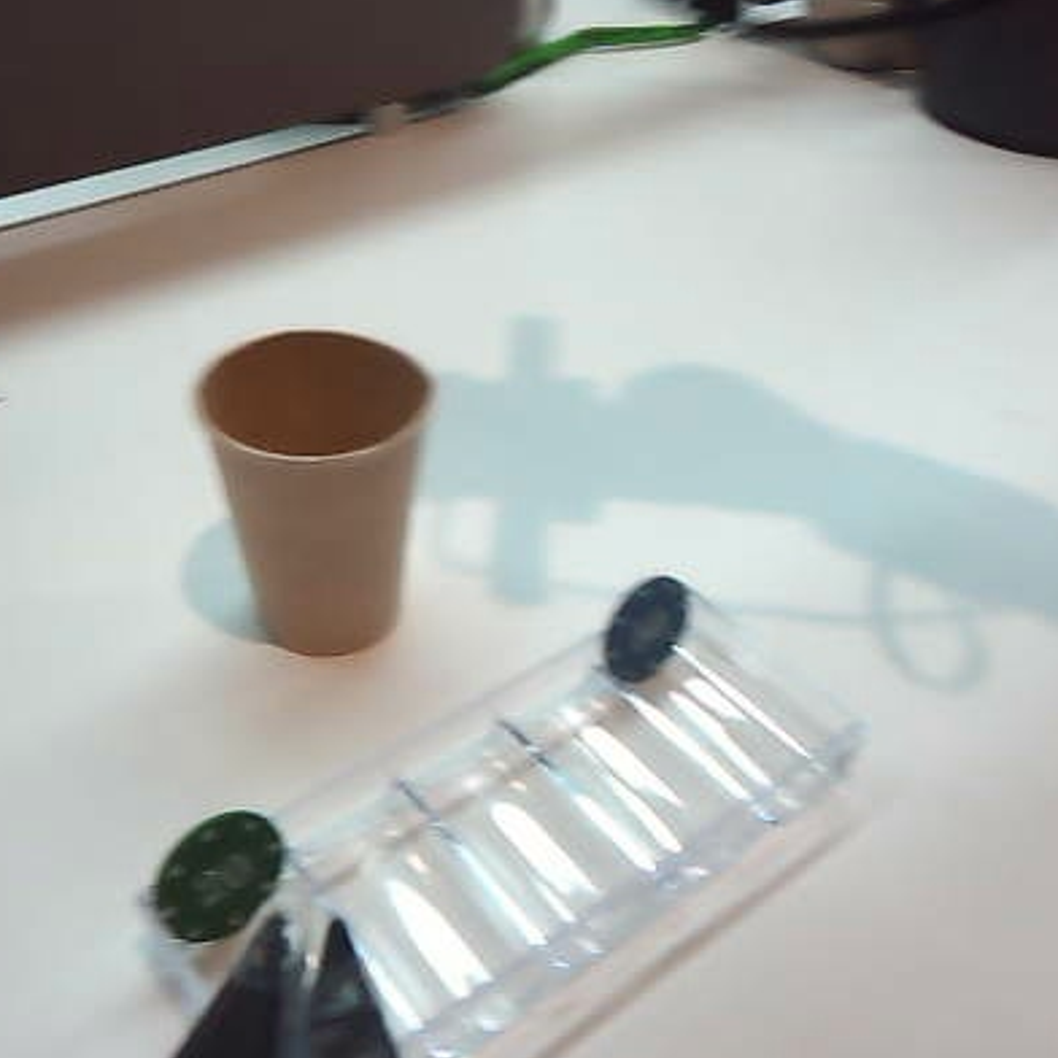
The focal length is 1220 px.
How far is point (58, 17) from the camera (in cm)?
61.4
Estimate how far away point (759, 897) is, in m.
0.346
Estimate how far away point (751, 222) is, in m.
0.680
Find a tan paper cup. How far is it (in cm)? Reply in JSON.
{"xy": [317, 414], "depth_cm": 42.2}
